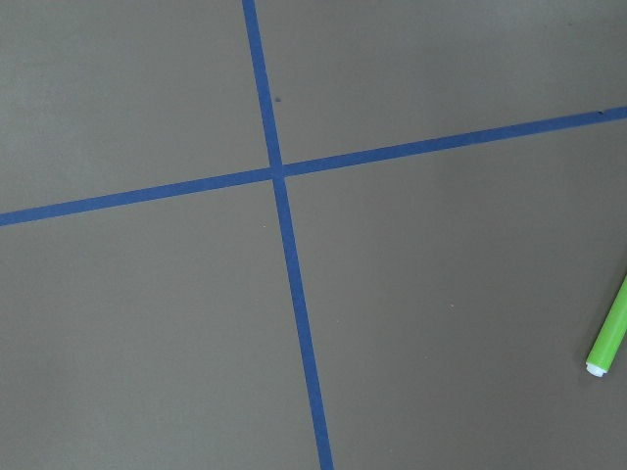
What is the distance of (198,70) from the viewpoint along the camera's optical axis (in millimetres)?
375

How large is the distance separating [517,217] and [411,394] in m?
0.165

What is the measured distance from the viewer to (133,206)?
1.217ft

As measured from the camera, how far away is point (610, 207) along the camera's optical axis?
36.5 centimetres

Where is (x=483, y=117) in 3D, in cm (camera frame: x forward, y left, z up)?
(37.0, -13.8, 9.7)

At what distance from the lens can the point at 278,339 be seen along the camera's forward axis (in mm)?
365

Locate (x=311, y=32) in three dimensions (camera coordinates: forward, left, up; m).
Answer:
(0.376, 0.002, 0.169)

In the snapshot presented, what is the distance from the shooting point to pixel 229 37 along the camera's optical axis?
14.82 inches

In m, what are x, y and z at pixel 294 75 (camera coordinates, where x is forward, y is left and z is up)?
(0.374, 0.016, 0.133)

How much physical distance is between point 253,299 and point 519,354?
217 mm

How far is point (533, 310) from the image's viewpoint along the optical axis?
0.363 metres

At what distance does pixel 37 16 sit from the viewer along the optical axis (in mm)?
380

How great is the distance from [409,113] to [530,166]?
0.107m

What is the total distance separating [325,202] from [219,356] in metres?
0.151

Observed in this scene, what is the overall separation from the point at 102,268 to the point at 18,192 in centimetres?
9.5

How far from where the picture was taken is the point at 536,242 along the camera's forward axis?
0.365 meters

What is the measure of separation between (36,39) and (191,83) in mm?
137

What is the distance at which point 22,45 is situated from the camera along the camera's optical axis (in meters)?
0.379
